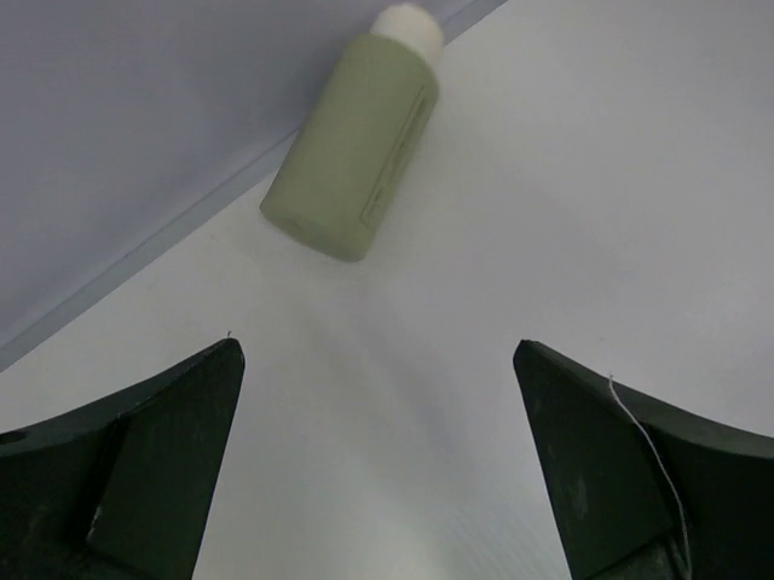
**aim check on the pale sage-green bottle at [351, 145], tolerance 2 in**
Yep.

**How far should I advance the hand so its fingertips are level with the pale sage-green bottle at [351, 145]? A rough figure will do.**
The pale sage-green bottle at [351, 145] is 15 cm ahead.

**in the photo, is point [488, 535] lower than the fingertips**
Yep.

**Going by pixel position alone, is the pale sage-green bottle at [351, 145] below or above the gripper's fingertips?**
The pale sage-green bottle at [351, 145] appears above the gripper's fingertips in the image.

